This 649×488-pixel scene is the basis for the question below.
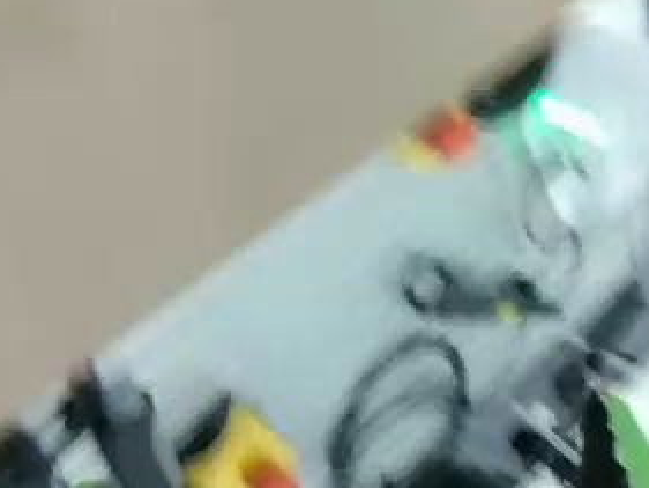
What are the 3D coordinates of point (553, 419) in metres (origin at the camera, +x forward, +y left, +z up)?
(1.053, -0.300, -0.230)

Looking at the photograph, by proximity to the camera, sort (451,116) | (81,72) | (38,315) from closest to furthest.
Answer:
(81,72), (38,315), (451,116)

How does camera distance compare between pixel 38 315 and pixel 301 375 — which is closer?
pixel 38 315

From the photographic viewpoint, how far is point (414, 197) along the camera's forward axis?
76.1cm

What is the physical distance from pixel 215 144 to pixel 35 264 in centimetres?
11.7

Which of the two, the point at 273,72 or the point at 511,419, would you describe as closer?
the point at 273,72

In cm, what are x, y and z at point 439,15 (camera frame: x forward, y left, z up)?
(50.7, -7.3, 14.3)

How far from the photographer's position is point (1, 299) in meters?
0.41

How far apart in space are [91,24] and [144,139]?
0.229 ft

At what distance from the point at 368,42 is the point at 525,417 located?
2.222 ft

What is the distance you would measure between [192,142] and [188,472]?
0.36 meters

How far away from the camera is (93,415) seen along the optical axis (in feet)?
2.06

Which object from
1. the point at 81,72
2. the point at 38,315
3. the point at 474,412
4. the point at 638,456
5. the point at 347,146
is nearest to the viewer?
the point at 638,456

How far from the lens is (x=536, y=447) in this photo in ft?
3.28

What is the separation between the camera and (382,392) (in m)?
0.84

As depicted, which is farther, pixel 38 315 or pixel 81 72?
pixel 38 315

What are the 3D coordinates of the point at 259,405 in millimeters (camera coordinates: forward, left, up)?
(747, 58, -147)

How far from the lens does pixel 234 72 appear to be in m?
0.44

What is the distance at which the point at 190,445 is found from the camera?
2.339ft

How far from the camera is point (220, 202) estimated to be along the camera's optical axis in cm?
46.8

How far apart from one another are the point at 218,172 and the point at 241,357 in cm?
28.8

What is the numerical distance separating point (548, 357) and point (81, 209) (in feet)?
2.45

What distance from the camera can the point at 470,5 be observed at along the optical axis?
51.9cm
